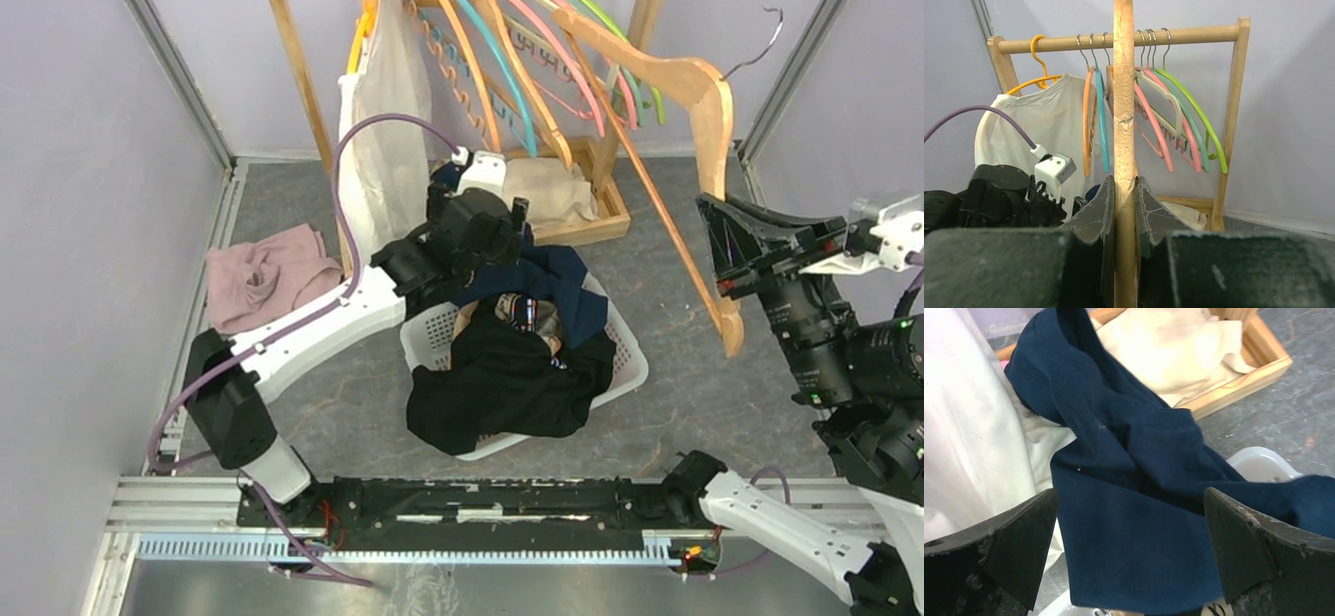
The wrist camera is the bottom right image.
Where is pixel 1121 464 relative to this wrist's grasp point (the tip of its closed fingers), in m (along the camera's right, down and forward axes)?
(-0.009, -0.017, 0.082)

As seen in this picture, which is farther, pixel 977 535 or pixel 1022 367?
pixel 1022 367

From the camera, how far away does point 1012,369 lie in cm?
21.7

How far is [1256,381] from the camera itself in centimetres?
38.3

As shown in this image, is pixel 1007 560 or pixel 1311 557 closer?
pixel 1311 557

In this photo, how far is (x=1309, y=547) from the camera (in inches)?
2.55

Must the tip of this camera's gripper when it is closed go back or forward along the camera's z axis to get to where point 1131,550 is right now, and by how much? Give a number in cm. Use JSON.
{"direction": "forward", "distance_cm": 5.2}

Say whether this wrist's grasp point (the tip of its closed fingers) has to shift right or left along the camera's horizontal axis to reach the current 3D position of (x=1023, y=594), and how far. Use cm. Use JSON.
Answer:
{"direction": "left", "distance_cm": 4.3}

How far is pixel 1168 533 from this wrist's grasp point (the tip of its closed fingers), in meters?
0.076

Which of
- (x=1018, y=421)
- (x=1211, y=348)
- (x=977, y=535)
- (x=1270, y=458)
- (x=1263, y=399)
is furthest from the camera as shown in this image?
(x=1263, y=399)

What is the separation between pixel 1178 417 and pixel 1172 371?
0.134 m

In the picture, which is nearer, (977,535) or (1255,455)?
(977,535)

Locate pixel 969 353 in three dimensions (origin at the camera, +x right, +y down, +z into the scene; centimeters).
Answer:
(-13.7, -9.1, 20.7)

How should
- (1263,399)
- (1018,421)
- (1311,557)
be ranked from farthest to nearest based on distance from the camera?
(1263,399) → (1018,421) → (1311,557)

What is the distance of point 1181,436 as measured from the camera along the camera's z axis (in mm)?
252

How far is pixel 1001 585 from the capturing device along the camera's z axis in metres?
0.085

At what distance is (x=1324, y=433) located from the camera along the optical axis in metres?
0.406

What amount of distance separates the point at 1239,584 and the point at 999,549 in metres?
0.092

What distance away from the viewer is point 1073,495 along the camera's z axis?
0.228 meters

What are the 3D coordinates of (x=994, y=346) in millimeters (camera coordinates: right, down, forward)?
(-257, -213, 458)

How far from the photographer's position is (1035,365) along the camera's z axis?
0.202 meters

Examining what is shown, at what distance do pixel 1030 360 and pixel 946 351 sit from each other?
0.067 m

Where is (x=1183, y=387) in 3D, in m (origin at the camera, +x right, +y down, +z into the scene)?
(0.075, -0.112, 0.376)

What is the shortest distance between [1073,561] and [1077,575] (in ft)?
0.039

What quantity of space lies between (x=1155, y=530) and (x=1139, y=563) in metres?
0.029

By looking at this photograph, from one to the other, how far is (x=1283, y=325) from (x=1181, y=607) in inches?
20.34

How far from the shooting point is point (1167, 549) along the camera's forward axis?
20.0 centimetres
